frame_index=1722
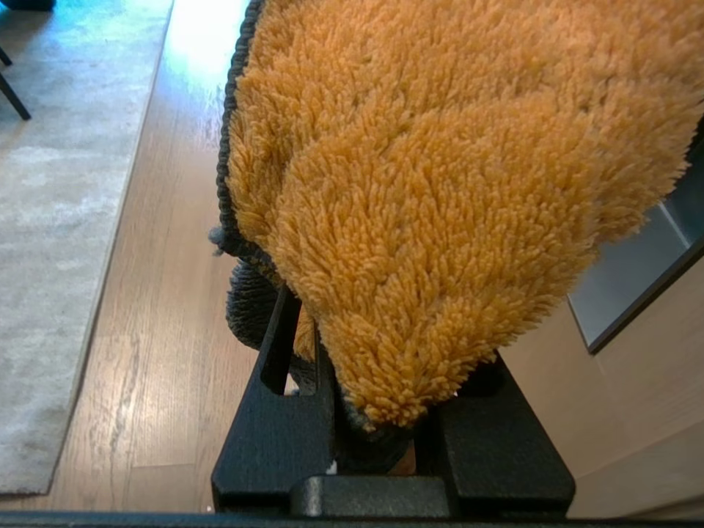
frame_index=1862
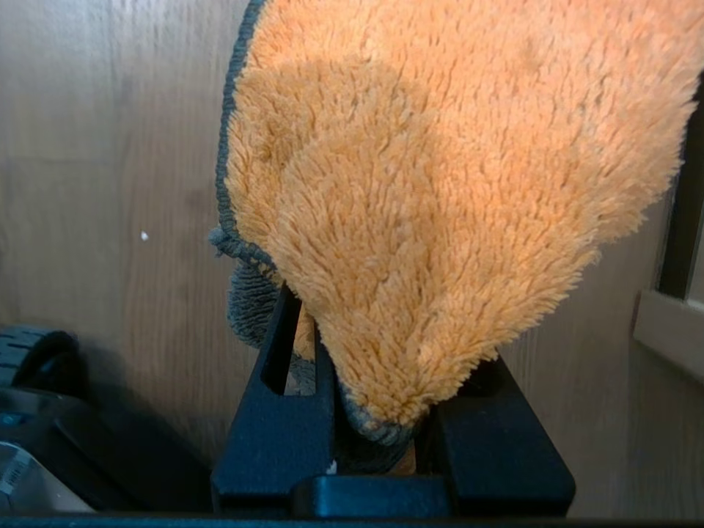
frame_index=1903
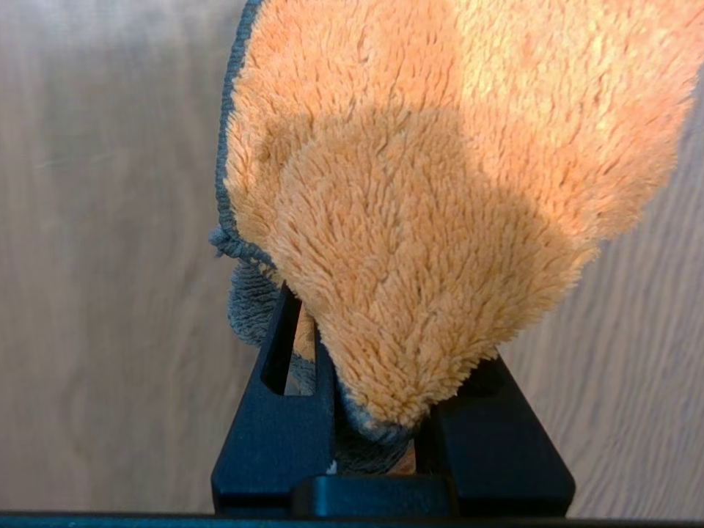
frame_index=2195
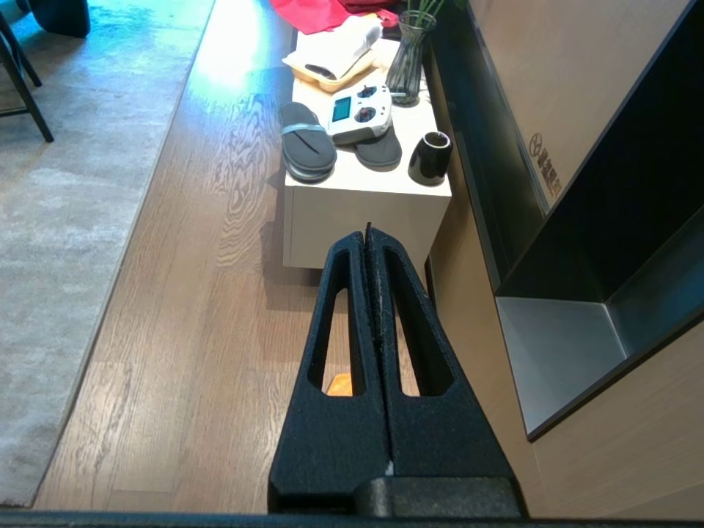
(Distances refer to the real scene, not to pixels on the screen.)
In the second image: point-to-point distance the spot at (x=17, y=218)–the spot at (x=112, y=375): 222mm.
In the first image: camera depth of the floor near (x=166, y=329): 1084mm.
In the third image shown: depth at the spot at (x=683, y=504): 299mm.
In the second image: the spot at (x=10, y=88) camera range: 507mm.
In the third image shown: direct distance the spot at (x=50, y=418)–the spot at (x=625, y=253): 337mm.
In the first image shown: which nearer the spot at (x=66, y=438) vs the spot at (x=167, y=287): The spot at (x=66, y=438).
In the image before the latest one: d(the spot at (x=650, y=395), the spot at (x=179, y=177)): 287mm.
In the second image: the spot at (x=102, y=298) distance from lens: 556mm.
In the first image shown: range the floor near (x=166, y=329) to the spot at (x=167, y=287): 119mm.
